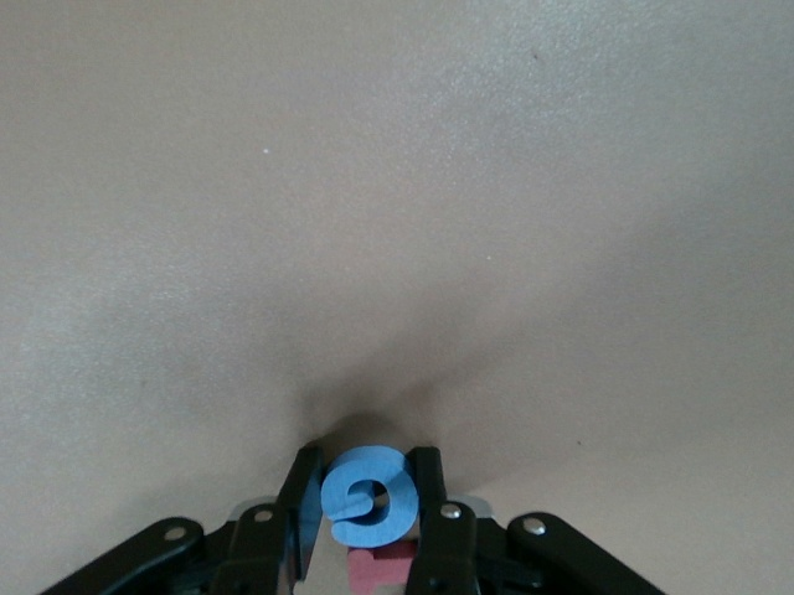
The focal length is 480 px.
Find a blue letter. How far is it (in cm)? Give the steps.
Pixel: (369, 496)
Endpoints: (354, 449), (384, 545)
Size in pixels = √((384 - 354)² + (545 - 449)²) = 101 px
Physical size ≈ 3.1 cm
Distance from the camera = focal length · physical size / size in pixels = 480 · 3.1 / 101 = 14.7 cm
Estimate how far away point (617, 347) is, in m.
0.149
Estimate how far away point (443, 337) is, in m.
0.149
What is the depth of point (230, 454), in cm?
15.6
